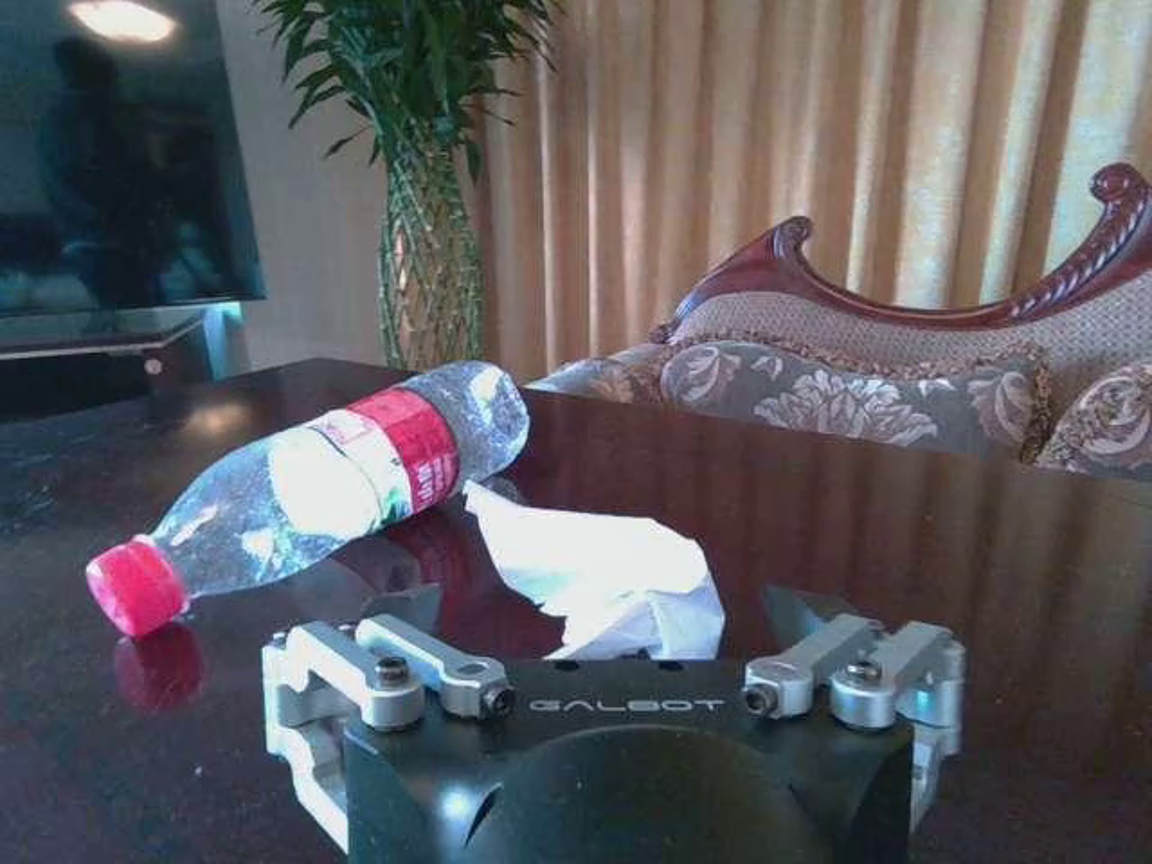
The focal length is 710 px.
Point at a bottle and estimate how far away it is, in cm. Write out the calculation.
Pixel: (326, 481)
Edges: (95, 594), (515, 389)
Size in the image = sqrt((515 - 95)**2 + (594 - 389)**2) = 467 px
Physical size ~ 20.4 cm
Distance from the camera = focal length * physical size / size in the image = 710 * 20.4 / 467 = 31.0 cm
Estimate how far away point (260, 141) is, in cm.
240.4
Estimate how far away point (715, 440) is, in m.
0.43
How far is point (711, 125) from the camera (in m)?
2.11
